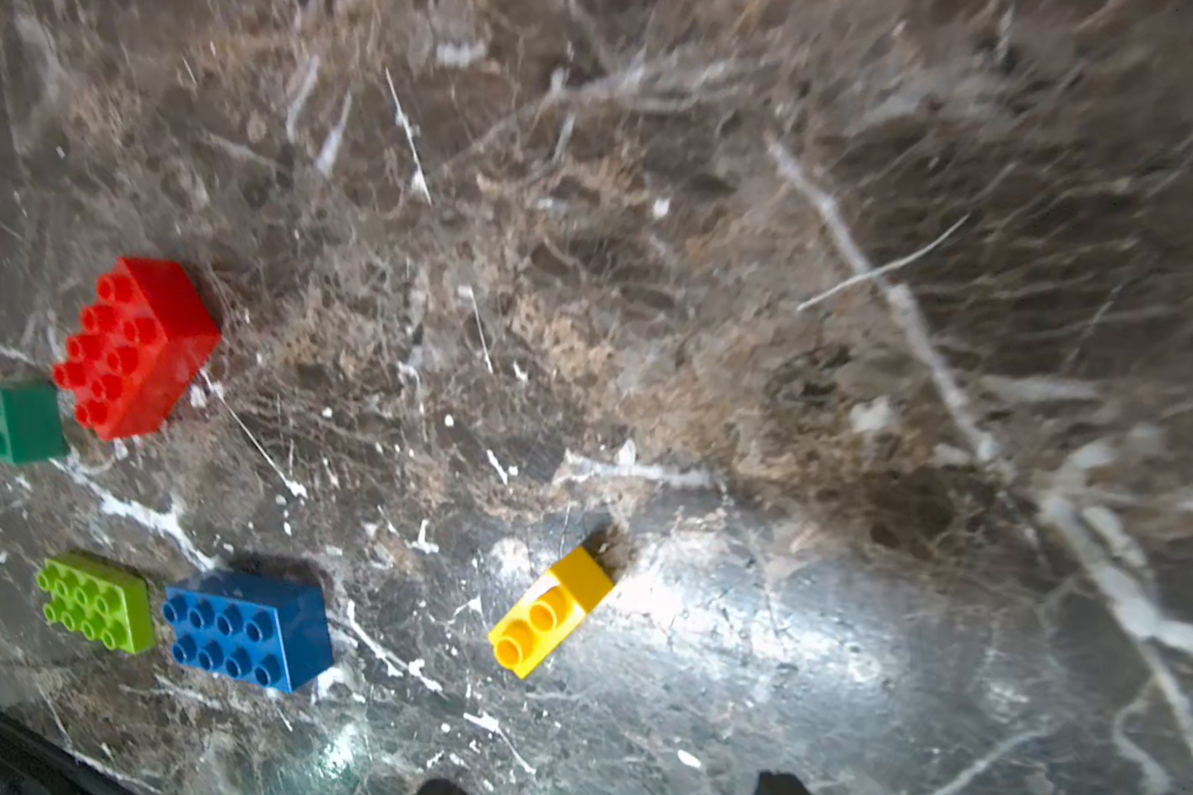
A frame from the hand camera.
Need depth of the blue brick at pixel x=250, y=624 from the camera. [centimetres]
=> 20.2
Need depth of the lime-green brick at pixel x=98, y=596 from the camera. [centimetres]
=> 26.4
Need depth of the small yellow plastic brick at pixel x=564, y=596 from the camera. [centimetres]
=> 15.3
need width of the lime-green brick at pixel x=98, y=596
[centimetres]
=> 3.6
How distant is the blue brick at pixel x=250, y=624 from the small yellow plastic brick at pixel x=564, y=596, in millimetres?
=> 127
